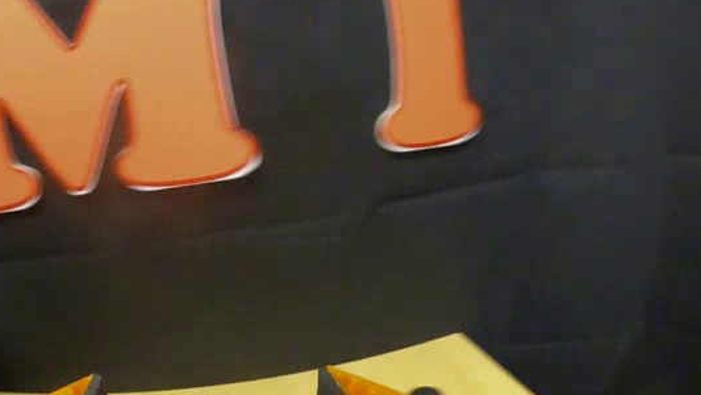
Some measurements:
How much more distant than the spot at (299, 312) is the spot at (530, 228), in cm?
12.9 cm
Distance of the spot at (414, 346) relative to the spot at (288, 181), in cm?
42.9 cm
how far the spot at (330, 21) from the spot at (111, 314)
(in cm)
48.1 cm
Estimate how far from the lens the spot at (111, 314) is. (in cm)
44.3 cm
